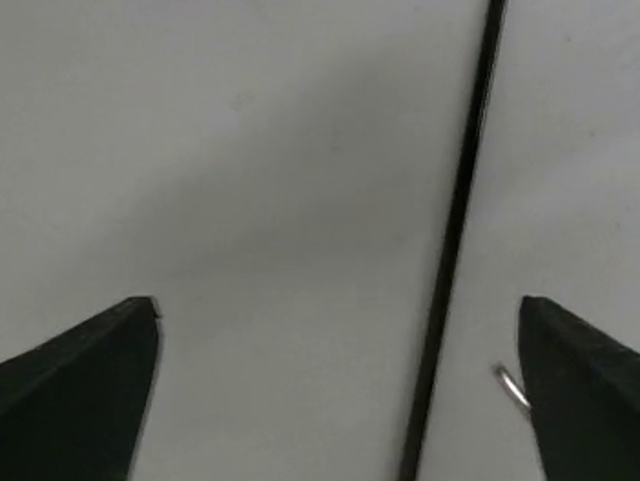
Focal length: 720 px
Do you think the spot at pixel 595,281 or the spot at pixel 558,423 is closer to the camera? the spot at pixel 558,423
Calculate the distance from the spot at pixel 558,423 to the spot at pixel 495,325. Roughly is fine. 0.08 metres
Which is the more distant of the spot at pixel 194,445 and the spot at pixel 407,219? the spot at pixel 194,445
